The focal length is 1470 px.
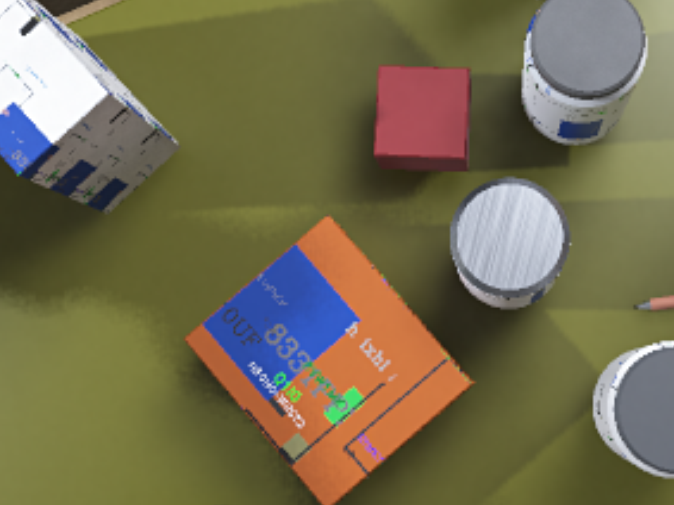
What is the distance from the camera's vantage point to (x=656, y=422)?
74.7cm

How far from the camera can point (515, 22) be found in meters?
0.928

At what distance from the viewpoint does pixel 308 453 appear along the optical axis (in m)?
0.847

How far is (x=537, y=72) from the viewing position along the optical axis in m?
0.789

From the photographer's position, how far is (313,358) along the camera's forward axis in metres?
0.851
